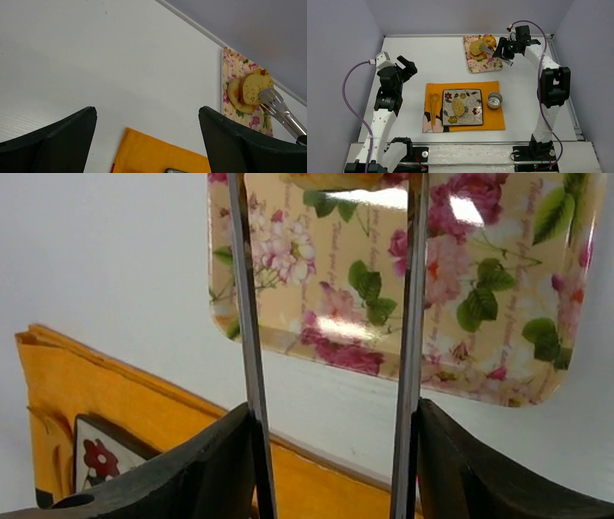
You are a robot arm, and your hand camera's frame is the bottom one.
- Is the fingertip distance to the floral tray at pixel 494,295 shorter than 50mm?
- no
